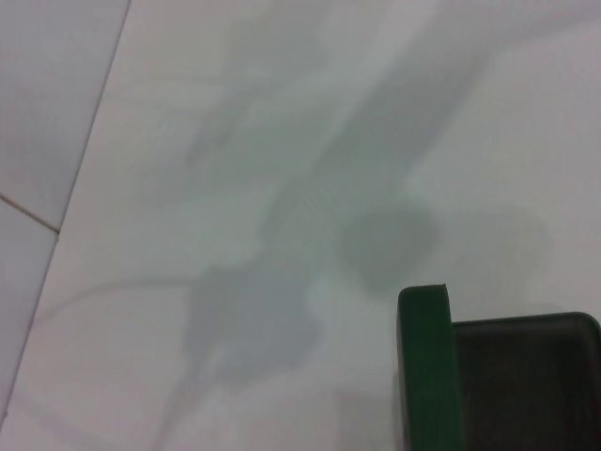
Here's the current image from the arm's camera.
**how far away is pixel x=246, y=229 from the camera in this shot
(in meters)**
roughly 0.367 meters

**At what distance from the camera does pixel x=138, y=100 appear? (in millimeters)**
roughly 496 millimeters

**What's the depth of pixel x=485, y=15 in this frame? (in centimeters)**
roughly 35.5 centimeters

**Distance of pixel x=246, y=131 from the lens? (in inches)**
roughly 16.3 inches

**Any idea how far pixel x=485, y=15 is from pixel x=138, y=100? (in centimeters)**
roughly 28.9 centimeters

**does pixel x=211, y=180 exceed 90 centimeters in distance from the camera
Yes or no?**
no

